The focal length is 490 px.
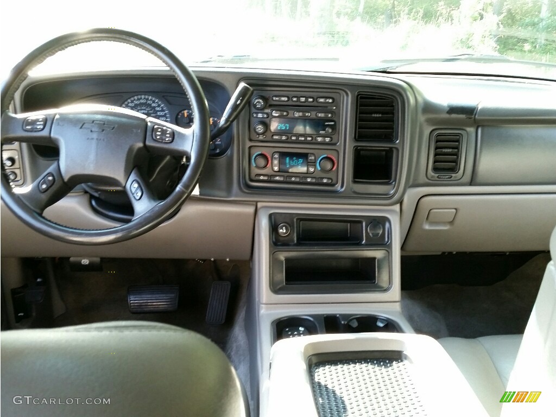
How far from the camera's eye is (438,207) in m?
1.72

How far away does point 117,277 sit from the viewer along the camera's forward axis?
2207 mm

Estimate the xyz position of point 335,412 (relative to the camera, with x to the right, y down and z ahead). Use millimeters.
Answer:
(105, 369, 884)

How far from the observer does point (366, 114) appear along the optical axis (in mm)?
1522

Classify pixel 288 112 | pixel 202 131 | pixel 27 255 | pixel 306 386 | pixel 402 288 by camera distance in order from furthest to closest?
pixel 402 288 > pixel 27 255 > pixel 288 112 > pixel 202 131 > pixel 306 386

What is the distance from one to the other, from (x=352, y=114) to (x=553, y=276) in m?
0.81

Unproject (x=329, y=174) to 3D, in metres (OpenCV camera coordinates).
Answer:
(0.16, -0.11, 1.57)

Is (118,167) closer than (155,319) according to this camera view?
Yes

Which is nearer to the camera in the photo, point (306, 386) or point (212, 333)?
point (306, 386)

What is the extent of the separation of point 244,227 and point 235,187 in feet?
0.57

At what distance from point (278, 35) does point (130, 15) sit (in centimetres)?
47

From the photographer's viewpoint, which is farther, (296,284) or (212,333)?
(212,333)

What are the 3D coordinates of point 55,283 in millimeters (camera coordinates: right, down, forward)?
(-980, 332, 2154)

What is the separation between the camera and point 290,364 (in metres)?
0.94

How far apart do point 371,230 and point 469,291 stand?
0.97 m

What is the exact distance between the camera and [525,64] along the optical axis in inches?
72.1

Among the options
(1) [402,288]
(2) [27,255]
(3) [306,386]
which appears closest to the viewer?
(3) [306,386]

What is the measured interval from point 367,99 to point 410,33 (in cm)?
36

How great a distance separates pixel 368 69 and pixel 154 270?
4.17 feet

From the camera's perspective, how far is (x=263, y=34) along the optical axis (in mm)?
1603

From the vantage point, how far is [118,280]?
7.27 ft

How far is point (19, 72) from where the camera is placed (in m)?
1.21

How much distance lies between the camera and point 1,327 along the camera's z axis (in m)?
1.95
